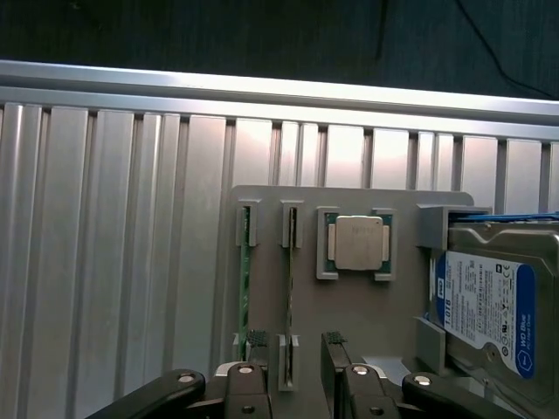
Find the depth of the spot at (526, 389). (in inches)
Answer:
6.9
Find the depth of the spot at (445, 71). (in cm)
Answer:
119.6
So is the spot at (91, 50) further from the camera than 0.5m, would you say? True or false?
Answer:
true
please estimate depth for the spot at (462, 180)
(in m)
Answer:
0.301
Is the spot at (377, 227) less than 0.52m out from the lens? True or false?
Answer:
true
